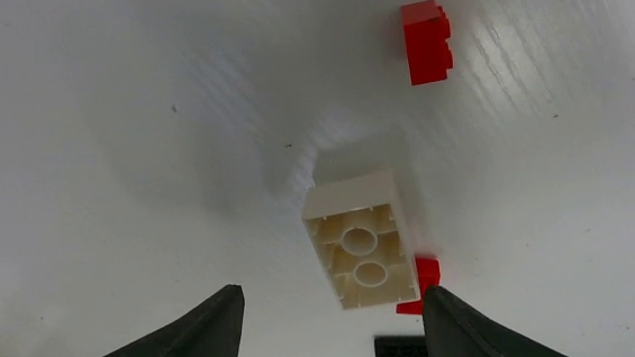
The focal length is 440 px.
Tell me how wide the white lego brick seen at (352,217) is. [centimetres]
3.2
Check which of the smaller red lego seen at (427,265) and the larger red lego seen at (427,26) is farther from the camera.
smaller red lego
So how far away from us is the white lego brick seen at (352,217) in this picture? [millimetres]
150
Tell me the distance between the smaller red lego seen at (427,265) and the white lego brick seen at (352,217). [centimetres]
4.8
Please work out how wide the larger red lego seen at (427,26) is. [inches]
0.4
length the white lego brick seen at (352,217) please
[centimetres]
4.8
